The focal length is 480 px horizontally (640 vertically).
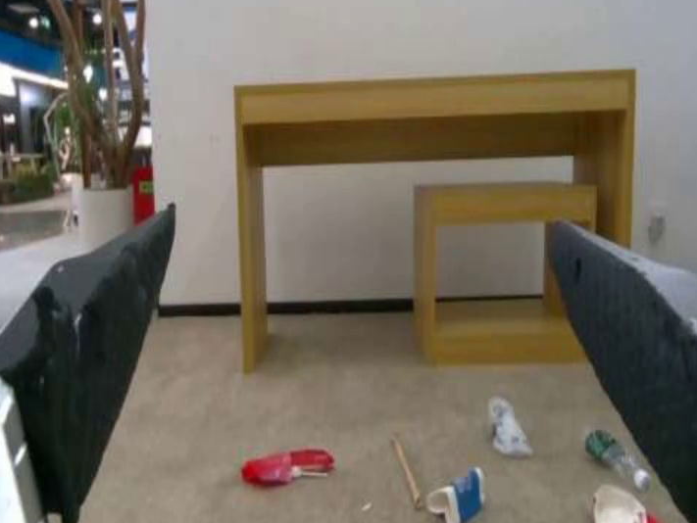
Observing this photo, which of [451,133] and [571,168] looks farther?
[571,168]

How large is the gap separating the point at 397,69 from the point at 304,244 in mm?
727

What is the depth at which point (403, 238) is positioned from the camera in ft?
7.234

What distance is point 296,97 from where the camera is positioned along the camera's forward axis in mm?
1528

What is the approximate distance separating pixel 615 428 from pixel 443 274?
99.2 cm

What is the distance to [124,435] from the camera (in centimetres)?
127.2

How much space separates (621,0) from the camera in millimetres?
2092

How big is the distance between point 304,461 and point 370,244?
3.865 feet

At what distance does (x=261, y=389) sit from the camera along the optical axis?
1.524 m

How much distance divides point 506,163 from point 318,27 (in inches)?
37.80

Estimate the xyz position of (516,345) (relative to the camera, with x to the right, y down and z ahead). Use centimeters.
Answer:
(56.7, 21.2, 165.2)

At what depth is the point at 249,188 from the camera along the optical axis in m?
1.592

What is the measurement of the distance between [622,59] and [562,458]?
61.89 inches

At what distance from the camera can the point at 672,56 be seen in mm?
2126

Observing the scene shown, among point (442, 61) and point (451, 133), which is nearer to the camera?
point (451, 133)

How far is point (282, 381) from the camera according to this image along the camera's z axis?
158.2 centimetres

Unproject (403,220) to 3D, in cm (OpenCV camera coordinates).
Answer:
(24.8, -14.3, 220.0)

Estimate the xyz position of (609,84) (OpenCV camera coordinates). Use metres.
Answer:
(0.831, -0.425, 1.532)

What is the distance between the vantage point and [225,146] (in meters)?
2.139

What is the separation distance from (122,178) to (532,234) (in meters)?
2.056
